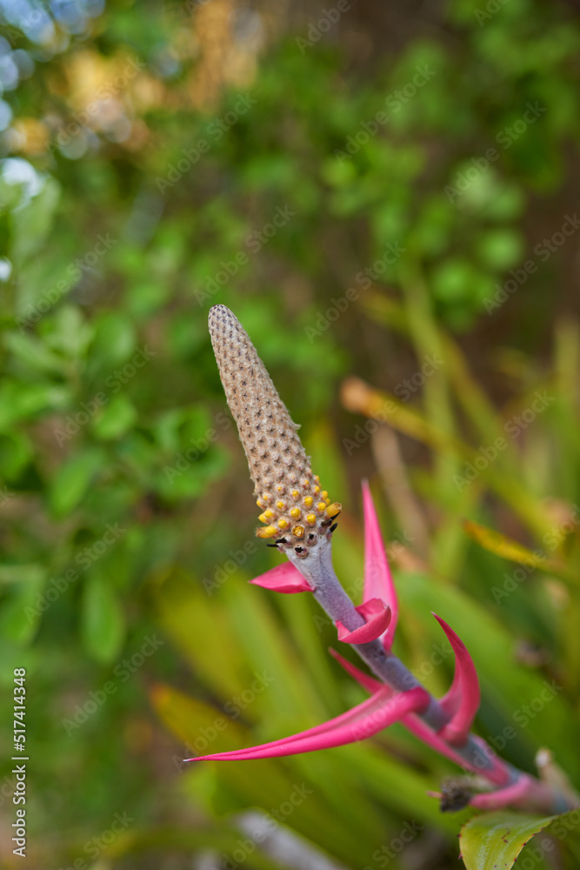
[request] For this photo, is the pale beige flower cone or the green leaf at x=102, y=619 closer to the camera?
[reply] pale beige flower cone
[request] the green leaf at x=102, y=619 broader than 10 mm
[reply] Yes.
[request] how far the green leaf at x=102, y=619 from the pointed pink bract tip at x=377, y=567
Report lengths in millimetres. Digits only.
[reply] 280
